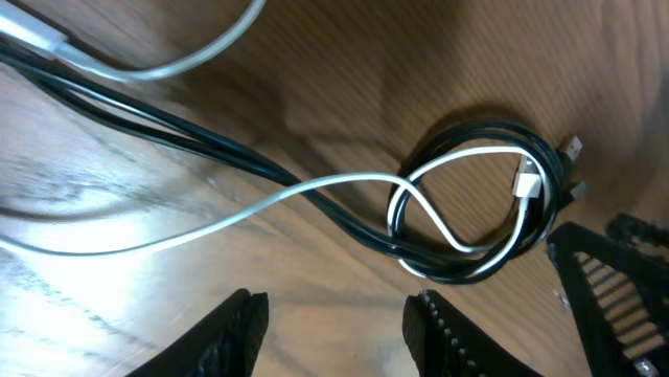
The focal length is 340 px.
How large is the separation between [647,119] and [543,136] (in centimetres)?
9.7

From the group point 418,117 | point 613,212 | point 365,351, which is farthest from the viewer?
point 613,212

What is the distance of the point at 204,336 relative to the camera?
0.215 feet

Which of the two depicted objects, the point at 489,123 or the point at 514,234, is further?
the point at 514,234

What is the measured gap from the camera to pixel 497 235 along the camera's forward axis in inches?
8.40

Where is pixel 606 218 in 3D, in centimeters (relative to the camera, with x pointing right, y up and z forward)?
(20.5, -2.2, 25.7)

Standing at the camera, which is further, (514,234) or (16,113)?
(514,234)

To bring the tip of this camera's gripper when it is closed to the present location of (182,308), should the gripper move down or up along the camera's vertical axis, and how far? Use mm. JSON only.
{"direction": "down", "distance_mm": 19}

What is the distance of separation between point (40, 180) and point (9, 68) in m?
0.035

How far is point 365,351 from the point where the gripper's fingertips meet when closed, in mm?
135

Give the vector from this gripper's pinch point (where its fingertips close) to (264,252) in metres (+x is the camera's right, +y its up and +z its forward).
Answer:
(-0.032, 0.005, 0.059)

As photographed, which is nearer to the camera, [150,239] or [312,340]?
[150,239]

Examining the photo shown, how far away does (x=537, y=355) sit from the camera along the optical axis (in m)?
0.311

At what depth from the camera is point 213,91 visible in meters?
0.119

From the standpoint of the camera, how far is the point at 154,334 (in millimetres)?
149

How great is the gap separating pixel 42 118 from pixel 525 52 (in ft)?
0.645

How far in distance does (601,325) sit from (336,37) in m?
0.163

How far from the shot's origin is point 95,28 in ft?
0.327

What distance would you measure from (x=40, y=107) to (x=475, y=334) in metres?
0.134

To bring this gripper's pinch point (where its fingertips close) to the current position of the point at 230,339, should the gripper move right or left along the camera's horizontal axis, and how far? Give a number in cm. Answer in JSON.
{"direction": "left", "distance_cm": 2.3}

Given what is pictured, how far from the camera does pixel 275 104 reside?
0.129 meters

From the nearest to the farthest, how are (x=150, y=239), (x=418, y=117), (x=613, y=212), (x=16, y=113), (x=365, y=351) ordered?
(x=16, y=113) < (x=150, y=239) < (x=418, y=117) < (x=365, y=351) < (x=613, y=212)

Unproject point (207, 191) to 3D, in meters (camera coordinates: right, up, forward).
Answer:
(-0.051, -0.001, 0.132)

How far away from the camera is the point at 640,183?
255 millimetres

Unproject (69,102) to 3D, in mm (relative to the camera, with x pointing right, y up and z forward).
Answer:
(-83, 27, 104)

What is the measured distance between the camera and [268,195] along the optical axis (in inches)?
5.62

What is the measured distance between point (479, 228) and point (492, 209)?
0.014 m
